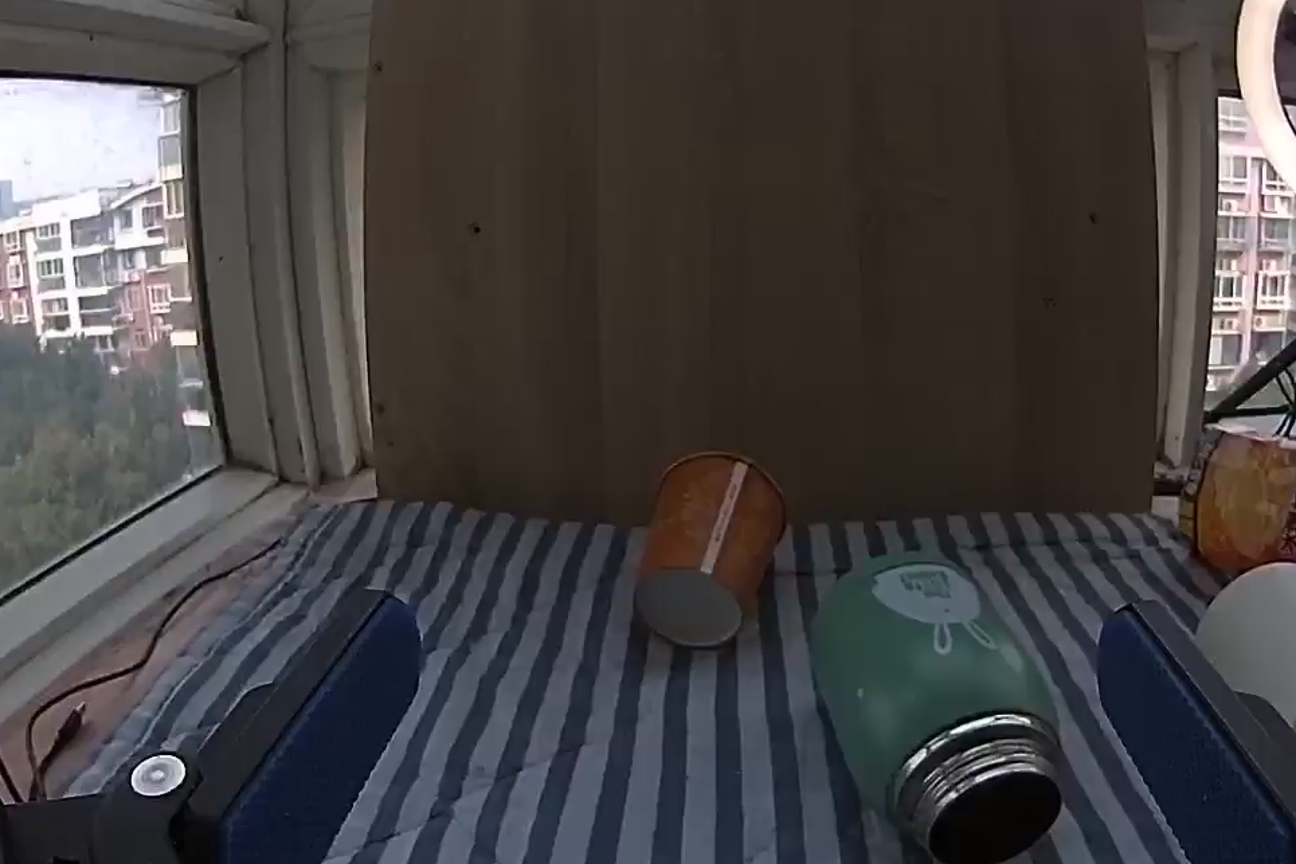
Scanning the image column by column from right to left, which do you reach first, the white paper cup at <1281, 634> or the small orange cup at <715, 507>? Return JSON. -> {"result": "the white paper cup"}
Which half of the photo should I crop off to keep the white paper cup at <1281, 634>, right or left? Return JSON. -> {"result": "left"}
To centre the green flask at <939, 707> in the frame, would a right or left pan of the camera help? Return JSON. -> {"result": "right"}
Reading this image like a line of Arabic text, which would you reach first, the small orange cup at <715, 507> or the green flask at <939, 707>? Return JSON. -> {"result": "the green flask"}
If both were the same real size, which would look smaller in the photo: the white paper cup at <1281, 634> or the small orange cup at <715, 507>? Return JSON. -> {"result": "the small orange cup"}
